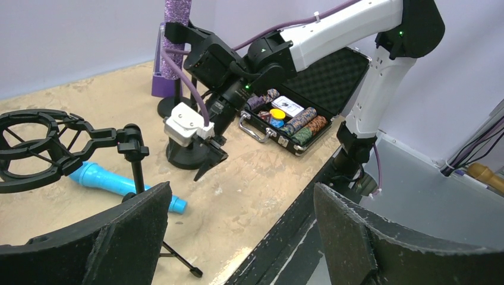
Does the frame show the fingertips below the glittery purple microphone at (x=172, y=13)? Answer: Yes.
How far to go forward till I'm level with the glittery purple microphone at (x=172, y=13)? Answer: It's 36.3 cm.
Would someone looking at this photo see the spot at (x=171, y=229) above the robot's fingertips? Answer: No.
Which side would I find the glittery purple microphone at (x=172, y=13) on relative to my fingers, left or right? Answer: Should be left.
